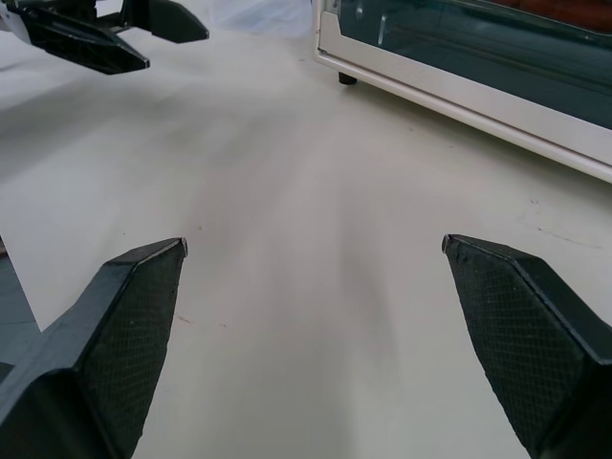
farther from camera: pixel (335, 413) or pixel (393, 65)? Answer: Pixel (393, 65) is farther.
I'm wondering how far pixel (287, 255) is from pixel (35, 273). Answer: Close to 13.2 cm.
Is it more than 10 cm from the camera to pixel (138, 299)? (yes/no) Answer: no
So how far away from us is pixel (277, 173) in this picture? Answer: It's roughly 25.9 cm from the lens.
